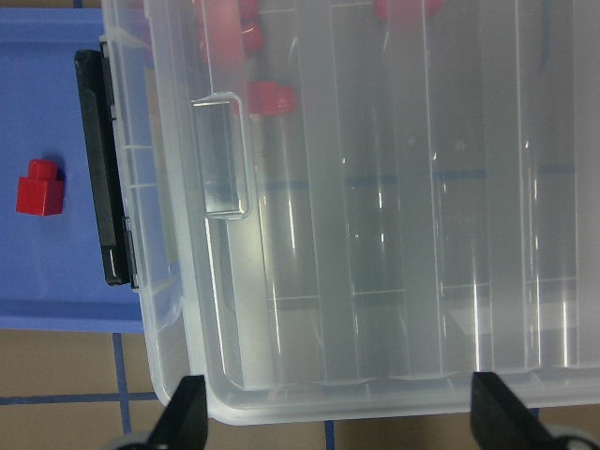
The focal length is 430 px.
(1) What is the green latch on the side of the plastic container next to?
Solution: The latch is black, not green, and it is next to the blue tray.
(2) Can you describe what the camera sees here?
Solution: A clear plastic container with a ribbed lid sits in the middle of the view, with a few red pieces visible through it. To its left is a blue tray holding a small red block, and below is a tan surface crossed by dark blue lines. Two dark gripper fingers show at the bottom edge.
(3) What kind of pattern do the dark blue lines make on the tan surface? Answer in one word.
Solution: Grid
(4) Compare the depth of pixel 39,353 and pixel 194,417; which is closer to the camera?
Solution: Should be pixel 194,417.
